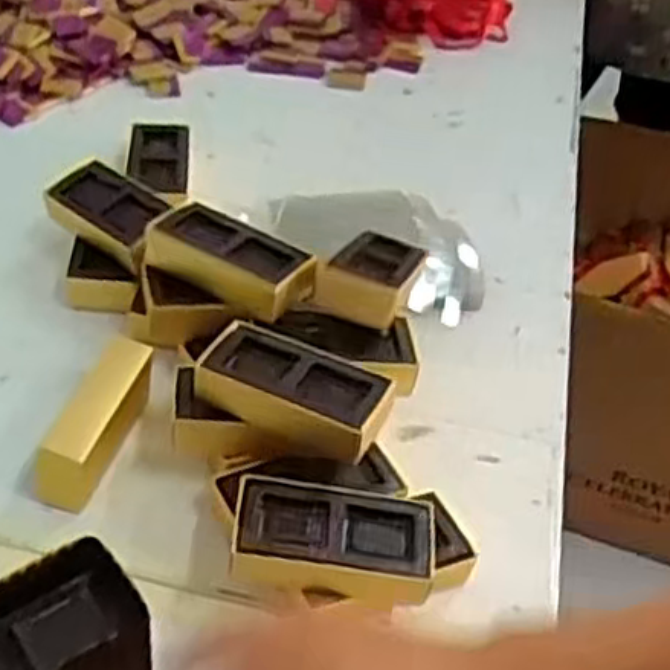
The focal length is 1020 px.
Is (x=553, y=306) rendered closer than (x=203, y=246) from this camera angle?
No

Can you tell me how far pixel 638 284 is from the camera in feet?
5.217

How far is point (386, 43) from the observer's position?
114.8cm

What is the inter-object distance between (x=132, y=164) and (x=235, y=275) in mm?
268

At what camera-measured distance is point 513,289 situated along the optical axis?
0.883 m

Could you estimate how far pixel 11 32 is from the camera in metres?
1.031

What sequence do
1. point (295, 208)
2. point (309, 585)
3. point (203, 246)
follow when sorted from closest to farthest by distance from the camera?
point (309, 585) < point (203, 246) < point (295, 208)

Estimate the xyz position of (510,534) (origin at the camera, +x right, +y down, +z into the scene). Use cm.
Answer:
(11.6, 13.5, 69.9)

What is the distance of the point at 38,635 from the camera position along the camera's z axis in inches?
17.69

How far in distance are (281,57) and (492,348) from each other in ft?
1.504

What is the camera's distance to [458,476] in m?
0.725

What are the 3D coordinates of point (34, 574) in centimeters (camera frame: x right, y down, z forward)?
(-13.8, 11.0, 45.4)

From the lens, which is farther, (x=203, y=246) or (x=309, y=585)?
(x=203, y=246)

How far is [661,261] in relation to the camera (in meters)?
1.595

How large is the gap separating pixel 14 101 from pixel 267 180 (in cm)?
26.2

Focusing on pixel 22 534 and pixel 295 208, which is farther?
pixel 295 208

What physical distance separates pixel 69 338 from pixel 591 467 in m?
0.914

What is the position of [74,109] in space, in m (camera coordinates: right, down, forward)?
(-0.259, -0.223, 1.003)

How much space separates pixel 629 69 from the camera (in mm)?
1551

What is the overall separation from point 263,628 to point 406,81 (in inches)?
31.24

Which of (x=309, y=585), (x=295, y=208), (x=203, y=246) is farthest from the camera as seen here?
(x=295, y=208)

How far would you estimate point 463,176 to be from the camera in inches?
42.82

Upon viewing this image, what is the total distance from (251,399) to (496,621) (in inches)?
8.27
